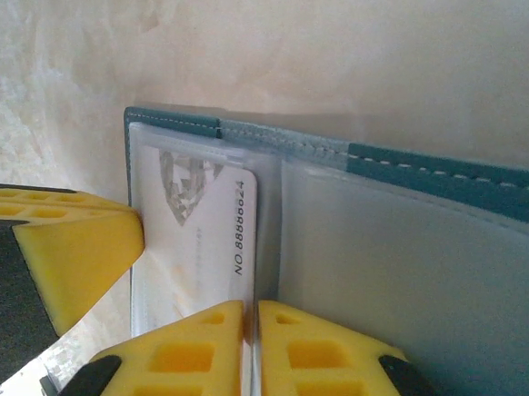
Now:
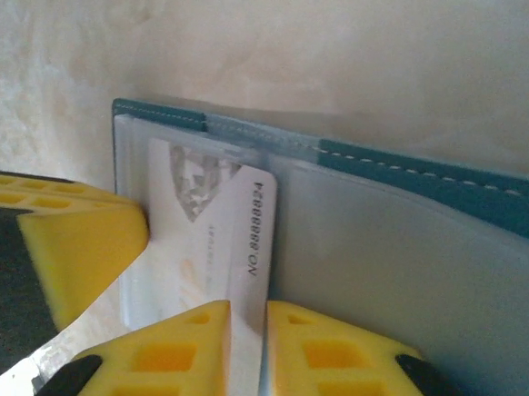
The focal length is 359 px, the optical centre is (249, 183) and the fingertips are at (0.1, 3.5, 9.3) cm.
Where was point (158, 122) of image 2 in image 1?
[171, 129]
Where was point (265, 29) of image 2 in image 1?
[287, 42]
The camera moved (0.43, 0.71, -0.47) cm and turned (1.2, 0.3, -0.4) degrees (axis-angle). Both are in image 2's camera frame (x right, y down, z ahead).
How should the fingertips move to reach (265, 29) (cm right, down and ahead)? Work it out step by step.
Same point in image 1: (287, 42)
Lens distortion: small
Corrected for the turn = (287, 42) rotated by (-1.2, -0.3, 0.4) degrees = (286, 51)
Shift in y = 51 - 29 = 22 px
Pixels from centre = 51 - 183 = -132 px
Depth = (focal length * move down - pixels from centre * move ahead) / shift = (359 * 0.71 - (-132) * (-0.47)) / 22 = (254.89 - 62.04) / 22 = 192.85 / 22 = 8.8 cm
Right of the camera = (x - centre x) * depth / focal length = (265 - 249) * 8.8 / 359 = 0.4 cm
Down from the camera = (y - centre y) * depth / focal length = (29 - 183) * 8.8 / 359 = -3.8 cm
From the fingertips = (right, down, depth) - fingertips = (0.4, -3.8, 8.8) - (0.1, 3.5, 9.3) = (0.3, -7.3, -0.5) cm
Between the fingers? no
